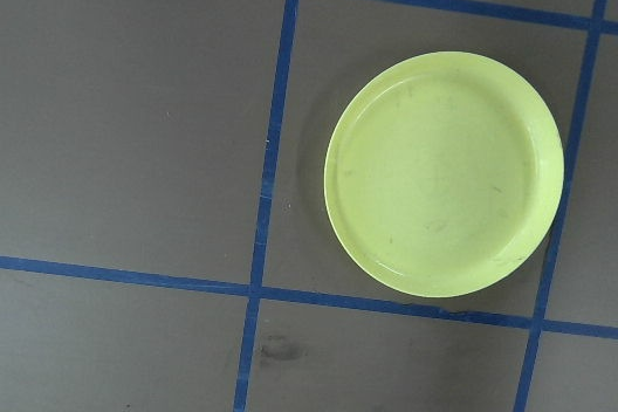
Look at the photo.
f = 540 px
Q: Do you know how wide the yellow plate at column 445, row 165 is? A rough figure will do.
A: 0.19 m
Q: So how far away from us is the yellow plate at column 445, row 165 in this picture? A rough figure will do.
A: 0.43 m
